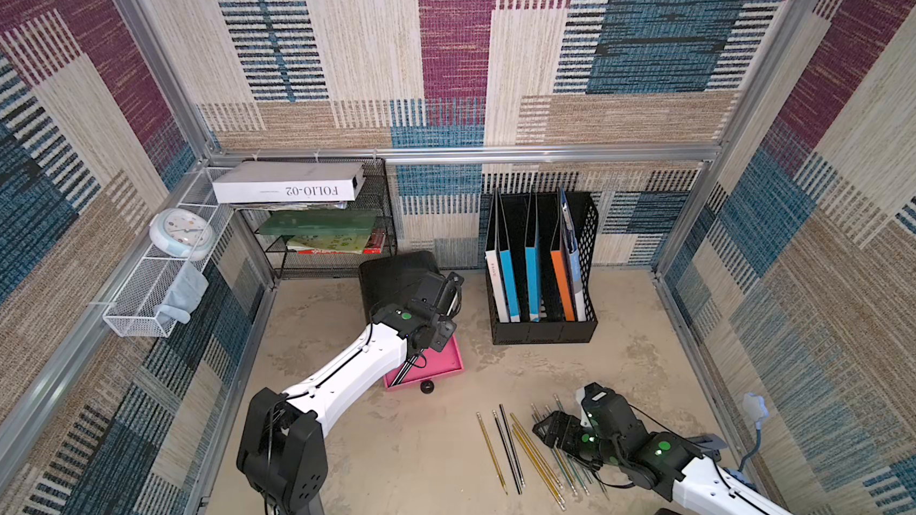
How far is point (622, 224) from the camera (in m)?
1.157
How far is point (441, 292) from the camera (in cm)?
66.8
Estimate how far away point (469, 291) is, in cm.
119.3
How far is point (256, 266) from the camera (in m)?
1.196
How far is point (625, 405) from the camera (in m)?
0.626
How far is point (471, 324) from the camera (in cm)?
111.3
